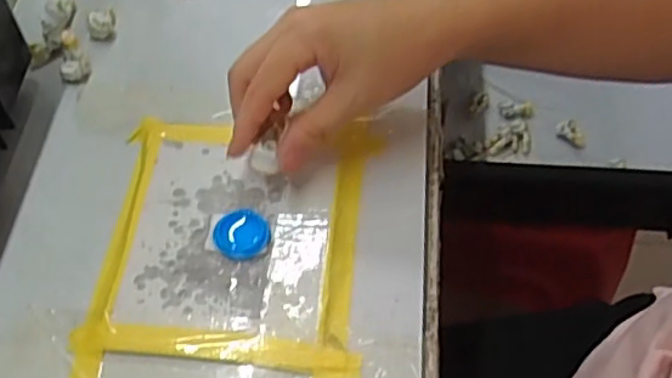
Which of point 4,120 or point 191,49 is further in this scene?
point 191,49

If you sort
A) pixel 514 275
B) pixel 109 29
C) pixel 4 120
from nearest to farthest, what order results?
pixel 4 120 < pixel 109 29 < pixel 514 275

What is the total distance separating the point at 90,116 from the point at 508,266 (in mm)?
437

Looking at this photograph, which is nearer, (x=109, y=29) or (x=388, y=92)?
(x=388, y=92)

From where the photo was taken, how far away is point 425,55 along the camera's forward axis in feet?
1.199

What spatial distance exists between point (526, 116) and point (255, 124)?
0.436 meters

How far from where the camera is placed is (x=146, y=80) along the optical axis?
0.453m

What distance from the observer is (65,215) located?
383mm

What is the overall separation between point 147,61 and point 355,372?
26.4cm

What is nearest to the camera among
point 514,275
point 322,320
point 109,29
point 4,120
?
point 322,320

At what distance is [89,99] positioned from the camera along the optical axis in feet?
1.444

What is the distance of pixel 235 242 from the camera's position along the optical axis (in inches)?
14.36

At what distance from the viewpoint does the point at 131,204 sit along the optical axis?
386 millimetres

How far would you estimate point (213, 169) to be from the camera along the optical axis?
1.312 feet

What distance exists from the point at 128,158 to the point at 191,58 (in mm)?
100

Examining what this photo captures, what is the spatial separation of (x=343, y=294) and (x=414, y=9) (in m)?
0.152

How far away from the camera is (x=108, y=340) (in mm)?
336

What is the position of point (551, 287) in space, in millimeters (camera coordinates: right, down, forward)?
(208, 98, 709)

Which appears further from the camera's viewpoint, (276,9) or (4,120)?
(276,9)

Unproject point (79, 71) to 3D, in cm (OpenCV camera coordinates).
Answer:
(-16.9, -7.8, 44.6)

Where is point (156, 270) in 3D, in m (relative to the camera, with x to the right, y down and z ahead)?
(-0.096, 0.043, 0.360)

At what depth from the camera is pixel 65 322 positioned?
13.59 inches

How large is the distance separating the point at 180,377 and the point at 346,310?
8.8cm
